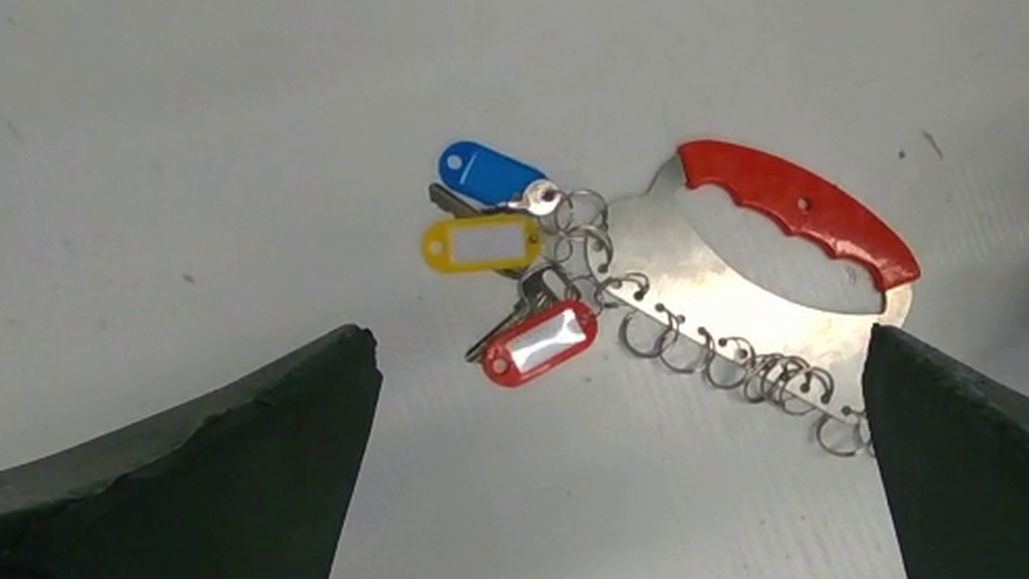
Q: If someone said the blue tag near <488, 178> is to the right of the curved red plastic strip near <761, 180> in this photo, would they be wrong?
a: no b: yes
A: b: yes
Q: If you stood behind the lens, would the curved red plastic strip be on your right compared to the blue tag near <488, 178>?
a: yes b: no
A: a: yes
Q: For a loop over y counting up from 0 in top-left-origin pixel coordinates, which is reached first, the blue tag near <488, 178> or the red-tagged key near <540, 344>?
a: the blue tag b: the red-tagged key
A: a: the blue tag
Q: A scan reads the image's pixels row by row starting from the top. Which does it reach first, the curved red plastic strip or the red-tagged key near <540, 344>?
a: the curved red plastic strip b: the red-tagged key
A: a: the curved red plastic strip
